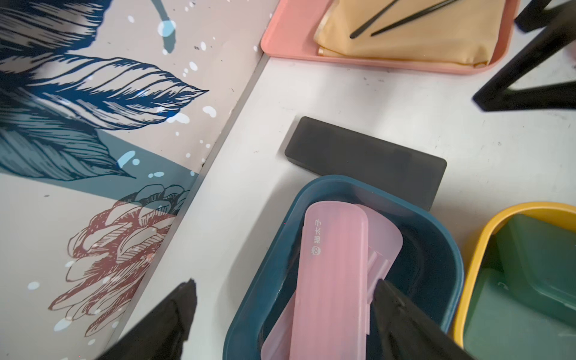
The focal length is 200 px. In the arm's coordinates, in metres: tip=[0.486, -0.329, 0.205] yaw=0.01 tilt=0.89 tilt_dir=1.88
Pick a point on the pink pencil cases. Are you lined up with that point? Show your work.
Pink pencil cases: at (333, 264)
Spot straight below the gripper: (329, 271)
Offset right in the image ≈ 0.005 m
Offset up in the image ≈ 0.007 m
Image right, in the arm's axes = (cos(yaw), sin(yaw)) = (cos(0.01), sin(0.01)) = (1.000, 0.010)
Image up, in the arm's axes = (-sin(yaw), cos(yaw)) = (-0.010, 1.000)
Move = offset right × image right + offset up × image up = 0.005 × (1.000, 0.010) + 0.007 × (-0.010, 1.000) = (0.005, 0.007) m
Target = tip + move = (0.486, -0.329) + (0.005, 0.007) = (0.491, -0.322) m
Length of the move = √(0.005² + 0.007²) = 0.009 m
Lined up (within 0.02 m)? 0.009 < 0.02, so yes
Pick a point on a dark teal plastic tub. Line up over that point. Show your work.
Dark teal plastic tub: at (449, 249)
Spot straight below the gripper: (329, 271)
Offset right in the image ≈ 0.108 m
Offset up in the image ≈ 0.020 m
Image right, in the arm's axes = (cos(yaw), sin(yaw)) = (cos(0.01), sin(0.01)) = (1.000, 0.010)
Image up, in the arm's axes = (-sin(yaw), cos(yaw)) = (-0.010, 1.000)
Move = offset right × image right + offset up × image up = 0.108 × (1.000, 0.010) + 0.020 × (-0.010, 1.000) = (0.108, 0.021) m
Target = tip + move = (0.486, -0.329) + (0.108, 0.021) = (0.594, -0.308) m
Length of the move = √(0.108² + 0.021²) = 0.110 m
Lined up already (within 0.02 m)? 0.110 ≥ 0.02, so no
